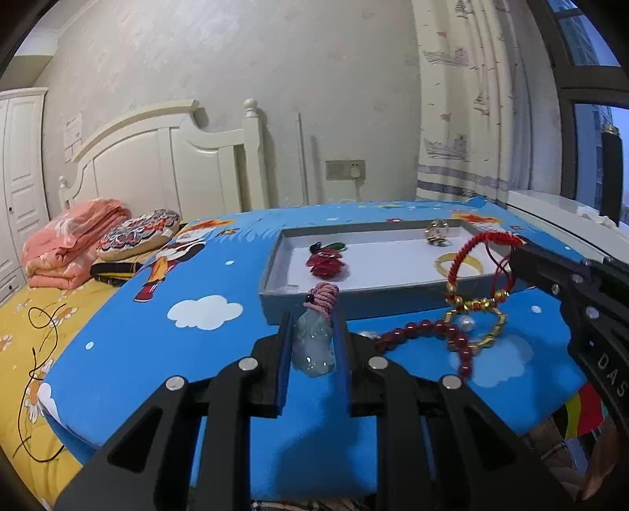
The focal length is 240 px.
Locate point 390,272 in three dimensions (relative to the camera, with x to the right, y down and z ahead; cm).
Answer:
(8.8, 1.6, 26.9)

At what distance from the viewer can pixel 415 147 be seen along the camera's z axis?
0.963 metres

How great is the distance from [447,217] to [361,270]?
314 mm

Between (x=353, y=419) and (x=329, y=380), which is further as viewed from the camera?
(x=329, y=380)

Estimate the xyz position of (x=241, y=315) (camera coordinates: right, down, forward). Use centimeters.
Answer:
(-7.0, 5.4, 22.3)

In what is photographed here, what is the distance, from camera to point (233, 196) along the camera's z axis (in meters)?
1.011

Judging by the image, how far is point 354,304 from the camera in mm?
196

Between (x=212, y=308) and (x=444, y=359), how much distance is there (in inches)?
8.67

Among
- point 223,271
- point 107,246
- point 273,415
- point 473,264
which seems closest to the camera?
point 273,415

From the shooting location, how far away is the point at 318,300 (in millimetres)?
128

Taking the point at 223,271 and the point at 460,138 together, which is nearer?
the point at 223,271

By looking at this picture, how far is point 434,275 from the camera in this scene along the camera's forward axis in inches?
10.00

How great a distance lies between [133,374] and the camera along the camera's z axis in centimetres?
14.5

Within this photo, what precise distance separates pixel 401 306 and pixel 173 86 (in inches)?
52.28

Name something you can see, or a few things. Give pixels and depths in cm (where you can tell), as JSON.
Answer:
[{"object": "pale green jade pendant", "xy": [313, 346], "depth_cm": 11.5}, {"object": "grey tray", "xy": [299, 305]}, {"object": "curtain", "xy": [464, 118], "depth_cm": 61.3}, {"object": "pearl", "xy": [467, 323], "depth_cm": 16.6}, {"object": "red flower brooch", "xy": [326, 263], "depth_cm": 26.2}, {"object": "window sill", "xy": [562, 212]}]

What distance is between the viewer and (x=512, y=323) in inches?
6.45

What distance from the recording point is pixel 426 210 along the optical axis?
1.711 ft

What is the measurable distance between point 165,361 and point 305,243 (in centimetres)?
24.3
